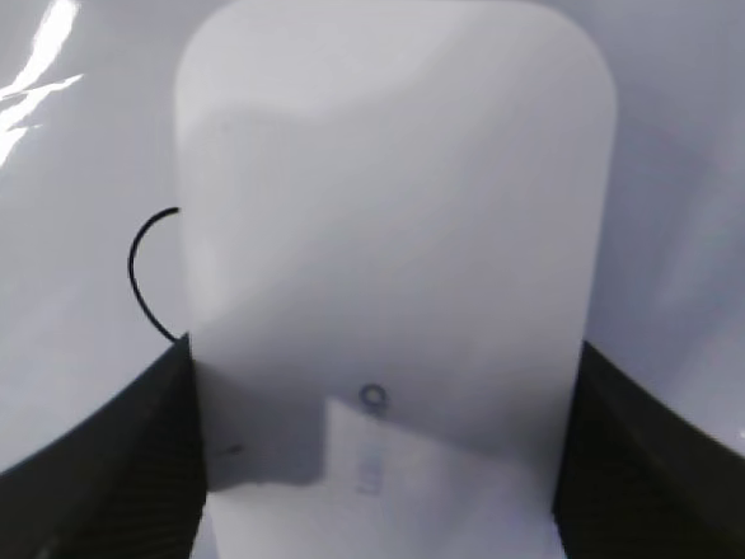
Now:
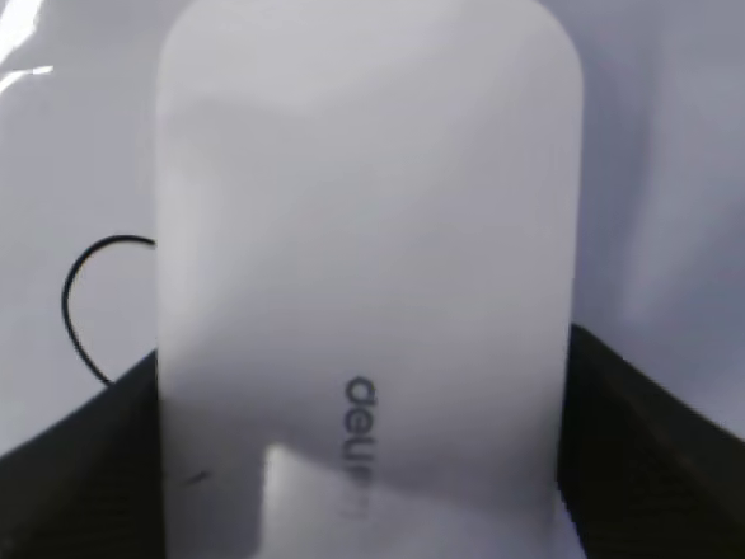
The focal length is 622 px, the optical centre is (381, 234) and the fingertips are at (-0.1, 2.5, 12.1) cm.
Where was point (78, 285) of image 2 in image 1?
[141, 251]
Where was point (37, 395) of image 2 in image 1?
[107, 350]
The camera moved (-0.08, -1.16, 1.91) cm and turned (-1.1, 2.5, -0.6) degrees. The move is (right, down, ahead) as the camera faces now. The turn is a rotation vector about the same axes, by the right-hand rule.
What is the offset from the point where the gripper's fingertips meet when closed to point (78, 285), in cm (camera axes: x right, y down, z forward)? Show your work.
Same point in image 1: (141, 251)
Lens distortion: small
Without the rotation = (141, 251) rotated by (1.1, -2.5, 0.6) degrees = (109, 237)
Parallax in y = 237 - 285 = -48 px
Pixels from centre = 237 - 234 = 3 px
Depth = (focal length × move down - pixels from centre × move ahead) / parallax = (622 × (-1.16) - 3 × 1.91) / (-48) = (-721.52 - 5.73) / (-48) = -727.25 / (-48) = 15.2 cm
Right of the camera = (x - centre x) × depth / focal length = (78 - 381) × 15.2 / 622 = -7.4 cm
Down from the camera = (y - centre y) × depth / focal length = (285 - 234) × 15.2 / 622 = 1.2 cm
Offset = (right, down, depth) - fingertips = (-7.4, 1.2, 15.2) - (-0.1, 2.5, 12.1) = (-7.3, -1.3, 3.1) cm
Between the fingers? no
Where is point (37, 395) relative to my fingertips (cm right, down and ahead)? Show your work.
Same point in image 1: (107, 350)
Lens distortion: small
Without the rotation = (107, 350) rotated by (1.1, -2.5, 0.6) degrees = (74, 337)
Parallax in y = 337 - 395 = -58 px
Pixels from centre = 337 - 234 = 103 px
Depth = (focal length × move down - pixels from centre × move ahead) / parallax = (622 × (-1.16) - 103 × 1.91) / (-58) = (-721.52 - 196.73) / (-58) = -918.25 / (-58) = 15.8 cm
Right of the camera ≈ -8.6 cm
Down from the camera ≈ 4.0 cm
Offset = (right, down, depth) - fingertips = (-8.6, 4.0, 15.8) - (-0.1, 2.5, 12.1) = (-8.5, 1.5, 3.7) cm
Between the fingers? no
